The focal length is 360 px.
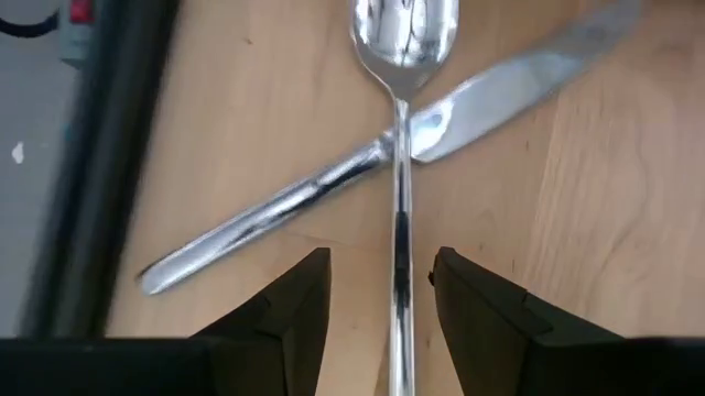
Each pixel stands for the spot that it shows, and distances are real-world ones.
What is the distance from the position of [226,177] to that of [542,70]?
13.6 centimetres

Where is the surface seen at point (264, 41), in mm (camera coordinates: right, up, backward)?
(-38, 67, -148)

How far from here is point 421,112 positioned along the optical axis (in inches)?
5.57

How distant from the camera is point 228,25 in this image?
0.487 feet

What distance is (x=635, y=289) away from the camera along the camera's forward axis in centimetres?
14.1

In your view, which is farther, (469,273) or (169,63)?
(169,63)

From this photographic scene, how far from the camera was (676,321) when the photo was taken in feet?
0.459

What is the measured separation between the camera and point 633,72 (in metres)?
0.142

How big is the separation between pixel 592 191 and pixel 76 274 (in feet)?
0.681

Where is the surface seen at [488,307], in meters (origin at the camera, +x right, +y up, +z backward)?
(0.028, -0.022, -0.074)

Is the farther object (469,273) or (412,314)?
(412,314)

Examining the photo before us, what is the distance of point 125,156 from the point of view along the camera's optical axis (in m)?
0.143

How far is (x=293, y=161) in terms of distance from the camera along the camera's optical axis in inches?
5.77

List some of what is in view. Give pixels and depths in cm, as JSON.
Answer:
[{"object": "spoon", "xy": [401, 131], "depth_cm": 14.0}, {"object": "knife", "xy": [364, 165], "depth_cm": 14.2}]

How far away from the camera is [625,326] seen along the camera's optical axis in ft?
0.462

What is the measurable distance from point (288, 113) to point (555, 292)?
5.13 inches

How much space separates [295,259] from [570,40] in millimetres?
142
